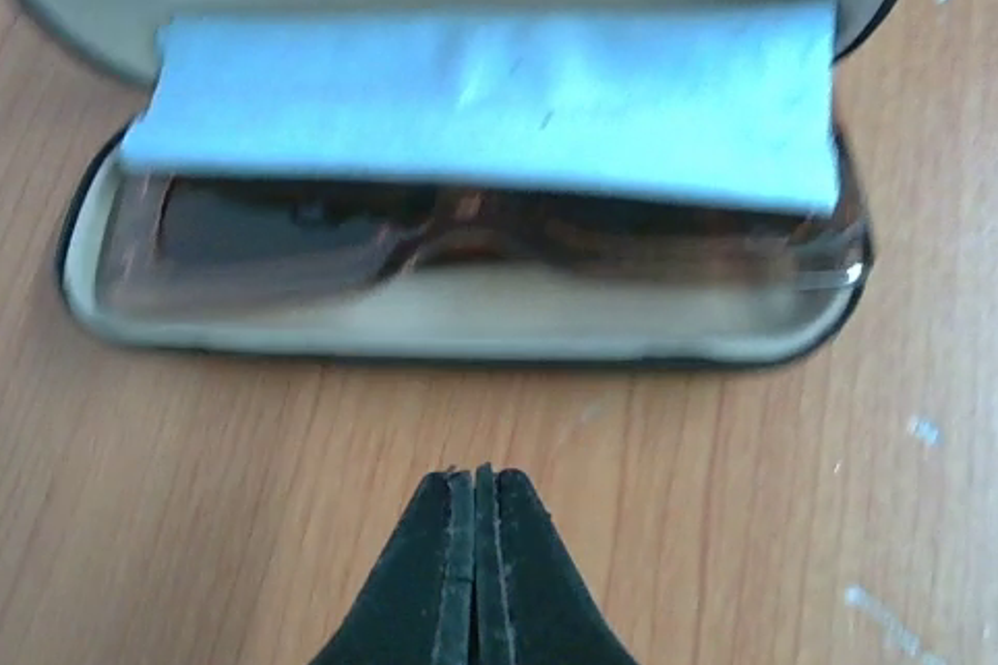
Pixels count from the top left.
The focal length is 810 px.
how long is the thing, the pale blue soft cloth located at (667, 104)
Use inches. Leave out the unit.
5.0
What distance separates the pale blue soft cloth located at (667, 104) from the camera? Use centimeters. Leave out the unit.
14.5
